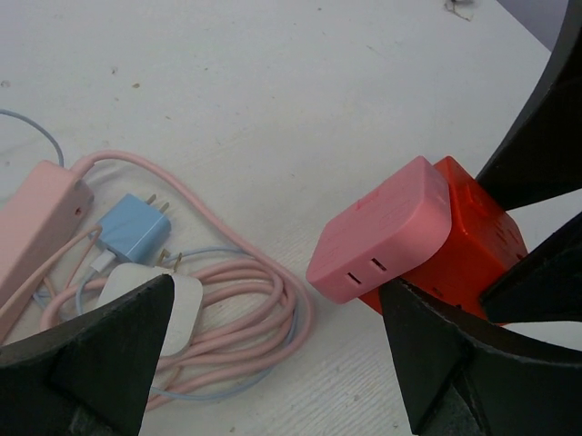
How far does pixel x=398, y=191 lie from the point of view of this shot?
Approximately 14.1 centimetres.
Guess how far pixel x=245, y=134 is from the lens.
Approximately 34.3 centimetres.
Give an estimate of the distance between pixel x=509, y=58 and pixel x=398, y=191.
Approximately 47.3 centimetres.
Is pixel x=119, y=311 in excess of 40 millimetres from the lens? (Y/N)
Y.
